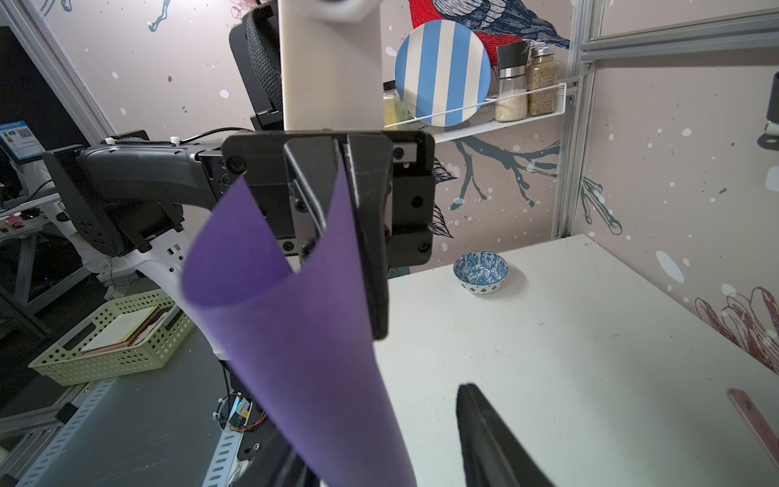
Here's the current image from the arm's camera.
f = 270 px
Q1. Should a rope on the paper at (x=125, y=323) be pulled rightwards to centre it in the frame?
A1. yes

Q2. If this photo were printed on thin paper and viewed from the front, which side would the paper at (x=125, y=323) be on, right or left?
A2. left

